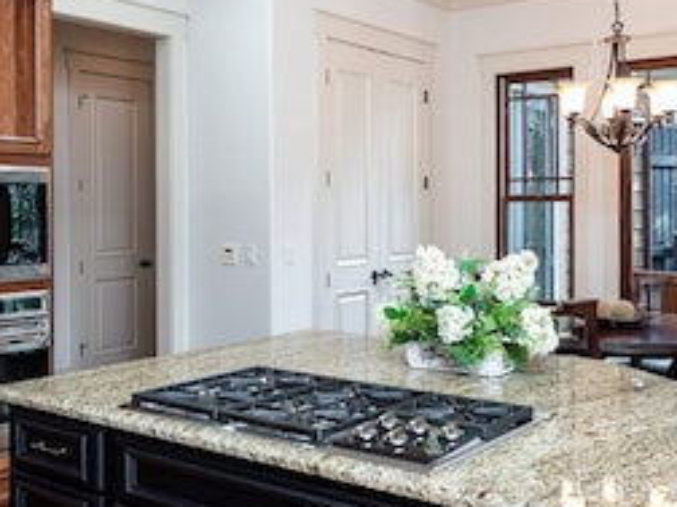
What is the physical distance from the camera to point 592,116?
5.68 m

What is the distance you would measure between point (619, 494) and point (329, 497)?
21.5 inches

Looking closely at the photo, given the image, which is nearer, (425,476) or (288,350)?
(425,476)

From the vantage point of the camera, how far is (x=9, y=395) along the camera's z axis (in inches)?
91.0

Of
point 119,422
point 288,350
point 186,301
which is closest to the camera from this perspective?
point 119,422

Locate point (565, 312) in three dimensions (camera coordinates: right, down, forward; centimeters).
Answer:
(102, 26, 406)

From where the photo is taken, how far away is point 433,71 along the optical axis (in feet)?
20.5

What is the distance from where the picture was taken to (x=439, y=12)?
246 inches

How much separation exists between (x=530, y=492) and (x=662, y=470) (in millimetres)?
281

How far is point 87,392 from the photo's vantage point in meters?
2.30

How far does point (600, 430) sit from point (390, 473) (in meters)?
0.54

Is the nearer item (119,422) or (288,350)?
(119,422)

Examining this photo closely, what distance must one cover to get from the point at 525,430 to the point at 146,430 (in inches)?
32.5

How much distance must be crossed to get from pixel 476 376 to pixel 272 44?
9.14 ft

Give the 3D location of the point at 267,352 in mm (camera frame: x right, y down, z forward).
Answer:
(-227, 312, 2847)

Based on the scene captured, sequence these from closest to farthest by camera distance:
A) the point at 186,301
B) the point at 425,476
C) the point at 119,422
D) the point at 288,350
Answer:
1. the point at 425,476
2. the point at 119,422
3. the point at 288,350
4. the point at 186,301

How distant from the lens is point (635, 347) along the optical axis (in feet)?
12.9

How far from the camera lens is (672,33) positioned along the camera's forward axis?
17.9 feet

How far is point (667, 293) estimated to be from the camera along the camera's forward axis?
5218 mm

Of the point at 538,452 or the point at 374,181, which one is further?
the point at 374,181

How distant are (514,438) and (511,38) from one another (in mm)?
4688

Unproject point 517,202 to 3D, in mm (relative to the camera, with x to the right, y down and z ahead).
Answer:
(1247, -362, 6244)

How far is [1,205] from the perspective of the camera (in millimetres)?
3664
